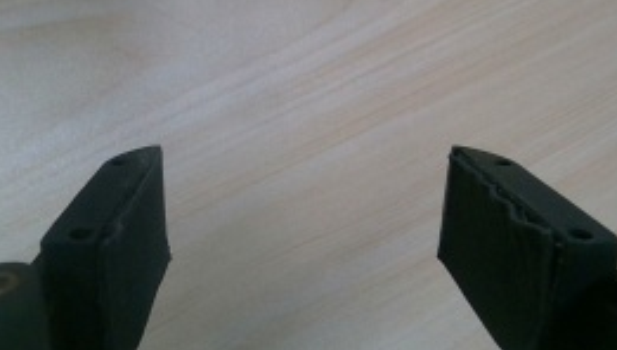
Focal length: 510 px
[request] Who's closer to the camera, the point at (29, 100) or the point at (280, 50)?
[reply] The point at (29, 100)
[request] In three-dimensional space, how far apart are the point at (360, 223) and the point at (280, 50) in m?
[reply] Approximately 0.066 m
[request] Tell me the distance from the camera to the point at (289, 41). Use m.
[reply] Approximately 0.180 m
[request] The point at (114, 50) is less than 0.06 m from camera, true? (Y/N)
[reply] N
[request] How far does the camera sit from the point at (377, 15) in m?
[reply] Approximately 0.196 m
